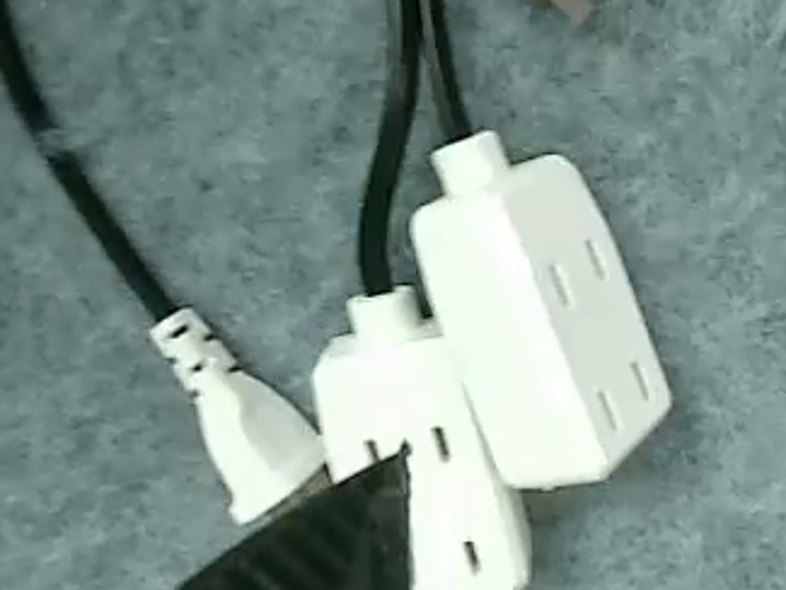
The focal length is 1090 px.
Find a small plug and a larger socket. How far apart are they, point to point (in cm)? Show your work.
Small plug: pixel (243, 441), depth ~ 19.2 cm
Larger socket: pixel (540, 322), depth ~ 16.4 cm
Gap in the image plane ~ 5.4 cm
Depth gap = 19.2 - 16.4 = 2.8 cm
Distance = sqrt(gap in the image plane**2 + depth gap**2) = sqrt(5.4**2 + 2.8**2) = 6.1 cm
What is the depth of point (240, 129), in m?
0.191
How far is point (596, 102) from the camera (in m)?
0.182
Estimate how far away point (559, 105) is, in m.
0.183
